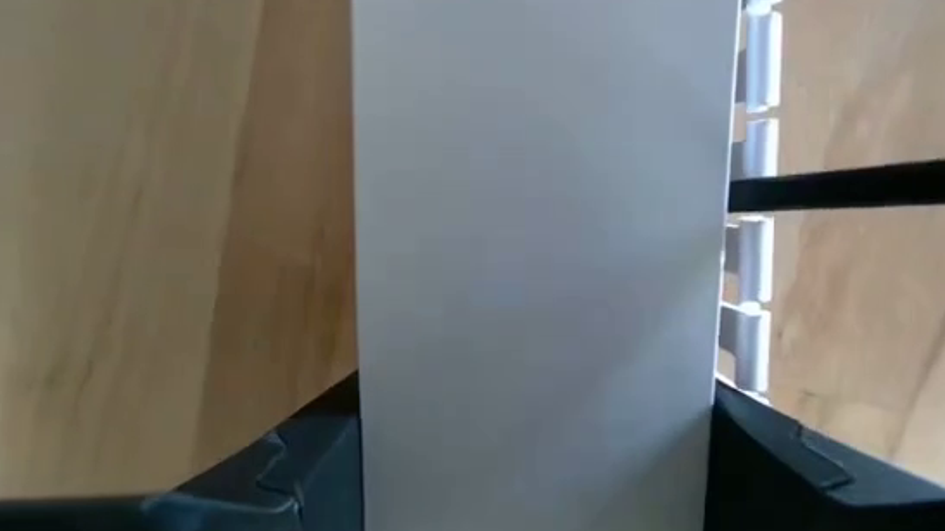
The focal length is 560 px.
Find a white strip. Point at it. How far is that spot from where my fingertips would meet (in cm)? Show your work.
Where the fingertips would meet: pixel (525, 385), depth ≈ 10.9 cm
White strip: pixel (545, 102), depth ≈ 7.3 cm
Ahead = object depth - fingertip depth = 7.3 - 10.9 = -3.6 cm
Right of the fingertips ≈ -0.1 cm
Down from the fingertips ≈ -4.3 cm
Distance = sqrt(ahead^2 + right^2 + down^2) = sqrt((-3.6)^2 + (-0.1)^2 + (-4.3)^2) = 5.6 cm
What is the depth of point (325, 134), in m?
0.12
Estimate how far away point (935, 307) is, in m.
0.14
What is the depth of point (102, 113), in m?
0.12
